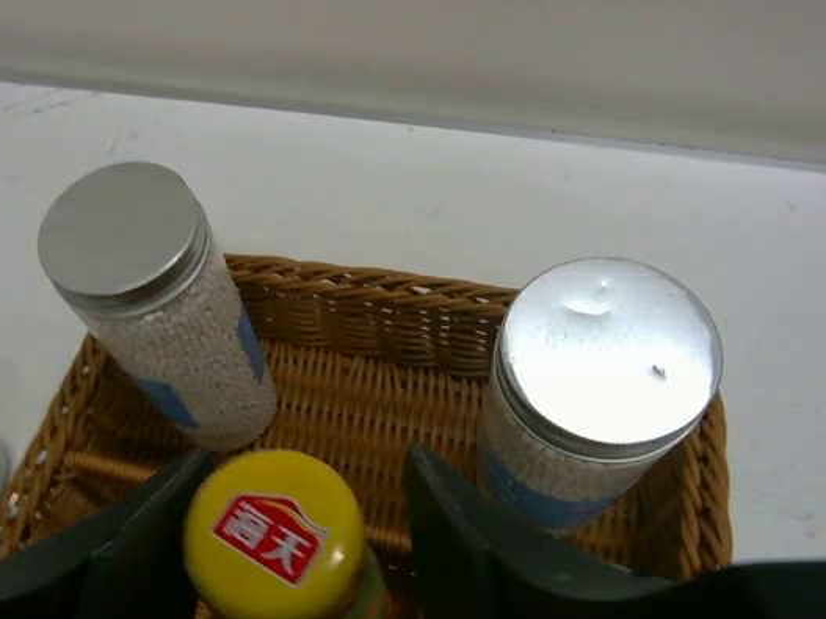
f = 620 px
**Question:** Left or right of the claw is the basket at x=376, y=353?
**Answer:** right

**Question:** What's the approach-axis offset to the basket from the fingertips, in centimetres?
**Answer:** approximately 14.9cm

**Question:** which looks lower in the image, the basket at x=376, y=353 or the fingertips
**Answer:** the fingertips

